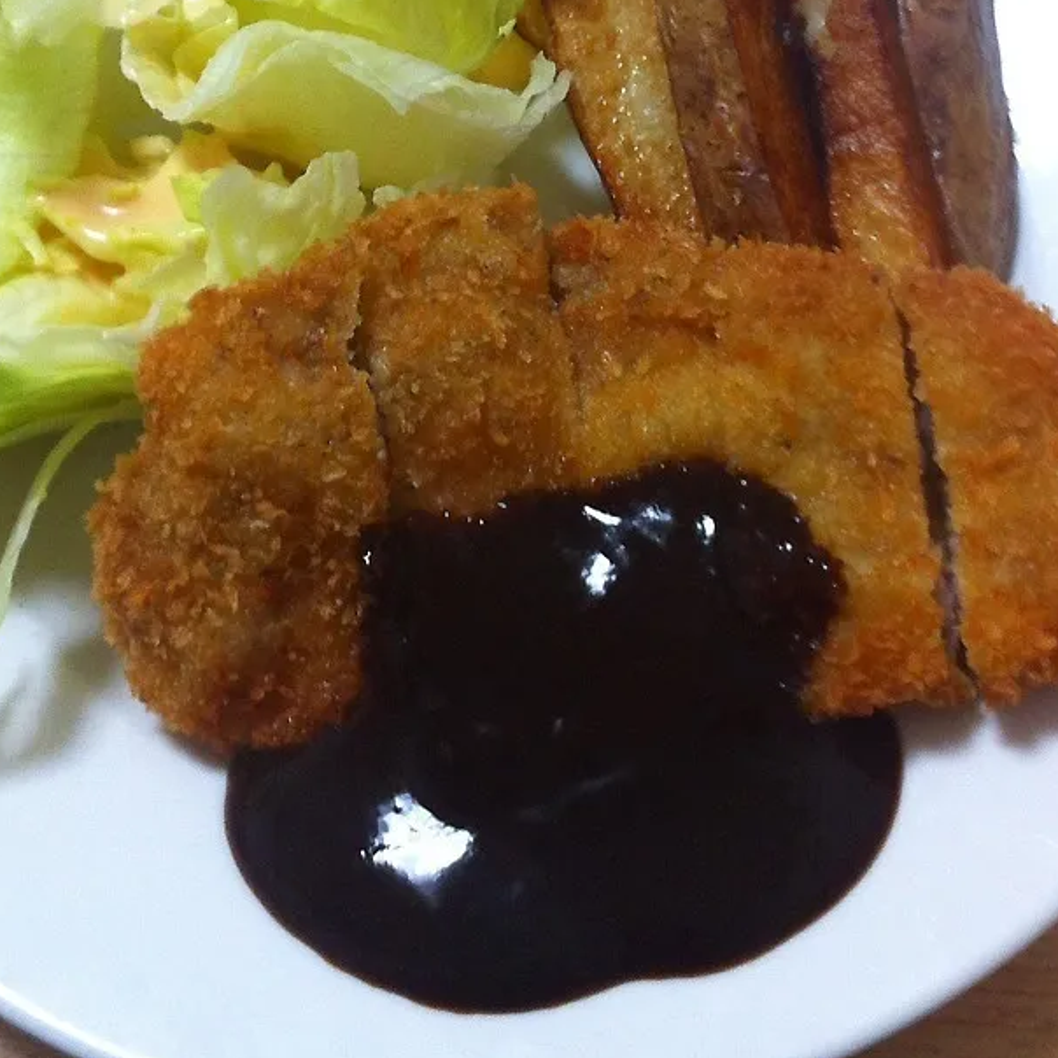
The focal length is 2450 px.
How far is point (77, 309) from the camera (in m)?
0.38
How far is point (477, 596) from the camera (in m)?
0.36
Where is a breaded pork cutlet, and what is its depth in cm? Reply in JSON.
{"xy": [610, 400], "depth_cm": 36.7}
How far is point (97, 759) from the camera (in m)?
0.36
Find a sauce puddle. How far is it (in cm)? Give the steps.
Position in the image: (575, 754)
Endpoints: (260, 895), (832, 617)
Size in pixels = √((832 - 260)² + (895 - 617)²) = 636 px
Physical size ≈ 9.1 cm
Depth = focal length · physical size / size in pixels = 2450 · 9.1 / 636 = 35.1 cm
